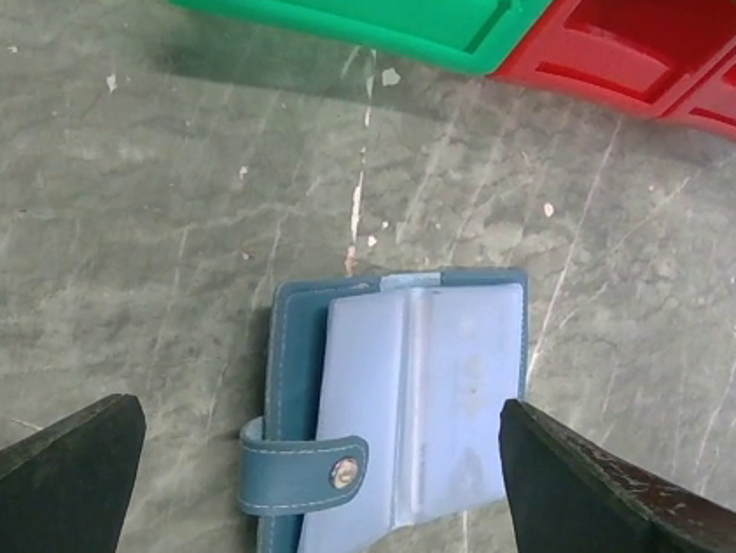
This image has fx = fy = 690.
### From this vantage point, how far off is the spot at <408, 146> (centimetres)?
It's roughly 26.6cm from the lens.

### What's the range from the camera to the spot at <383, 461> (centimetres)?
Close to 24.7cm.

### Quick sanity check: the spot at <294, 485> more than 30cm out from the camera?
no

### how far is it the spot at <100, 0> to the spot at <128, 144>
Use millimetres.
~38mm

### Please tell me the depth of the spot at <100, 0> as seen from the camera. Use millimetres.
I'd estimate 188mm.

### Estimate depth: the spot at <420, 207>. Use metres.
0.272m.

